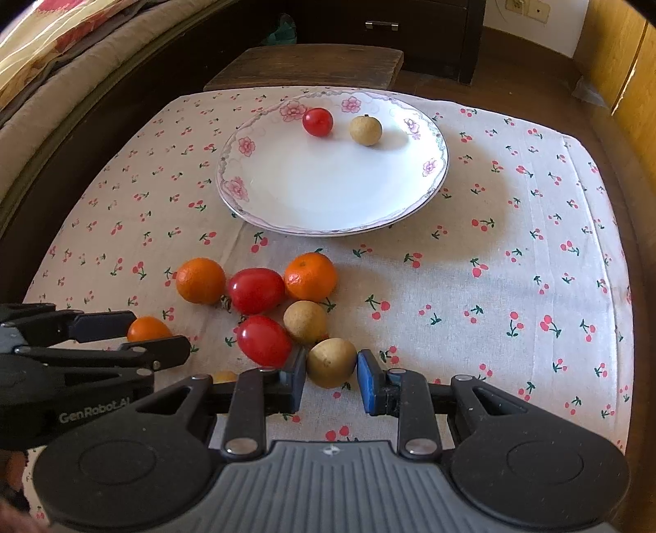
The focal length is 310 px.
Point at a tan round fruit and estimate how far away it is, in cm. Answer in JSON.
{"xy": [365, 130], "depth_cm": 24.1}
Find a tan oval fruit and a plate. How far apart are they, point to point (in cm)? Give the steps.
Tan oval fruit: at (331, 362), depth ≈ 13.8 cm
Plate: at (328, 197), depth ≈ 23.4 cm
Gap across the image ≈ 10.4 cm
Depth gap = 23.4 - 13.8 = 9.6 cm
Straight-line distance = √(gap across the image² + depth gap²) = √(10.4² + 9.6²) = 14.2 cm
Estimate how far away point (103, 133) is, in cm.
31.0
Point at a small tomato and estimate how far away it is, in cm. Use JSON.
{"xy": [317, 122], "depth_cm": 25.4}
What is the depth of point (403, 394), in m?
0.082
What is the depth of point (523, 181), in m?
0.230
